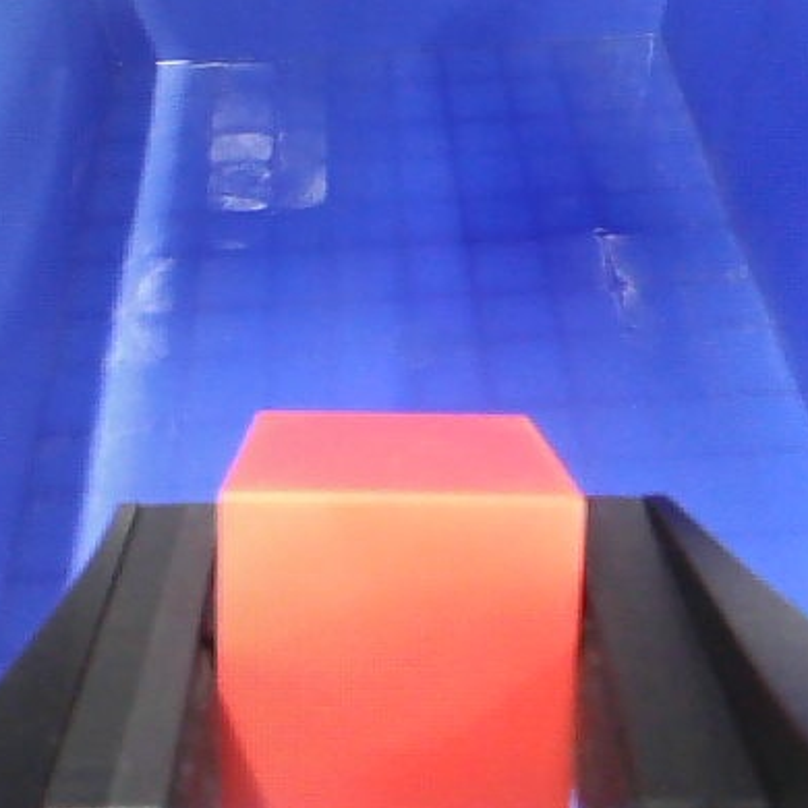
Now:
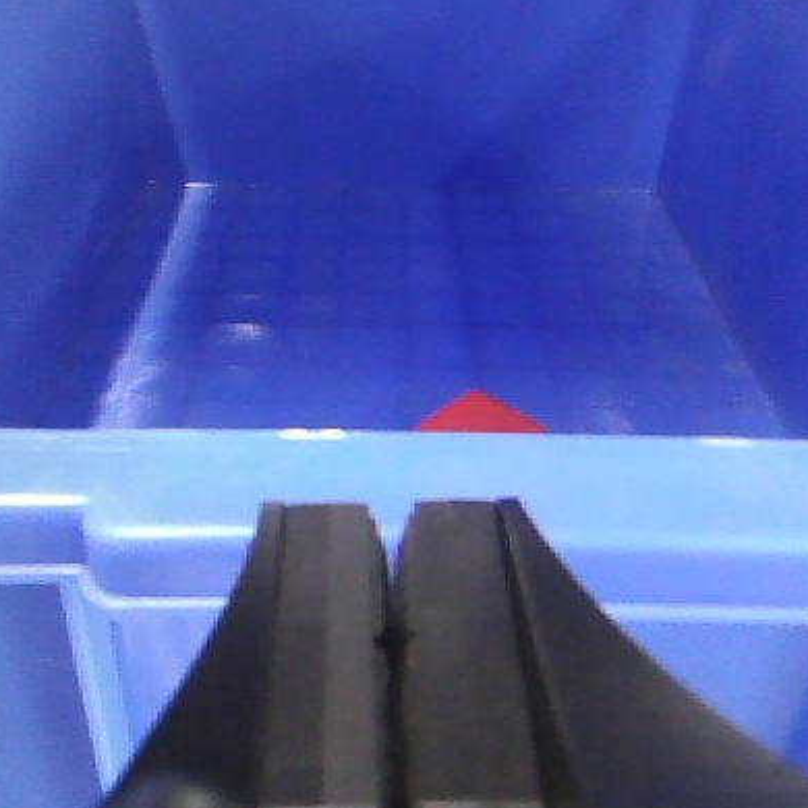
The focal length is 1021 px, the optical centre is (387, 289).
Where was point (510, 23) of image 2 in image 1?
out of view
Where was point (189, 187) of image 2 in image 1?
[160, 67]
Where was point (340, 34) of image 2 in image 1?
out of view
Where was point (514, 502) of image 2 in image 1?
on the gripper
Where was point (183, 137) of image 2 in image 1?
[148, 16]
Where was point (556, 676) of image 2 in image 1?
on the gripper
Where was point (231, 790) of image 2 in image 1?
on the gripper
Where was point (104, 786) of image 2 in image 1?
out of view
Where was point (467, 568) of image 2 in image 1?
on the gripper
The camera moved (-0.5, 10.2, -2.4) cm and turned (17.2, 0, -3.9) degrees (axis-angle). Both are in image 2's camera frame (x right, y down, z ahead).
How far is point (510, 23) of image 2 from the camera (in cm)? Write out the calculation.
Match in image 1: out of view, so can't triangulate
Depth by eye ≈ 56.5 cm
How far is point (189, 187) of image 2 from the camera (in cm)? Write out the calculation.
Match in image 1: (160, 67)
Lens distortion: small
Corrected for the turn = (160, 67) rotated by (-17.2, 0, 3.9) degrees = (170, 362)
Disparity in y = 362 - 187 = 175 px
Pixels from centre = 362 - 289 = 73 px
Depth = (focal length × move down - pixels from centre × move ahead) / disparity = (1021 × 10.2 - 73 × (-2.4)) / 175 = (10414.2 - (-175.2)) / 175 = 10589.4 / 175 = 60.5 cm
